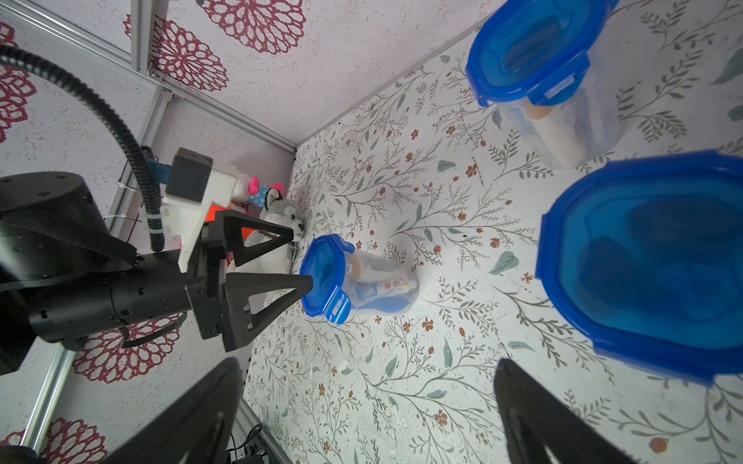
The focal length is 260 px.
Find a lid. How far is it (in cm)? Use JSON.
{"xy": [641, 256], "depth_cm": 12.3}
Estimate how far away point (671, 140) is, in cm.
22.0
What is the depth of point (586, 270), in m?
0.13
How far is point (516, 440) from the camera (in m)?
0.08
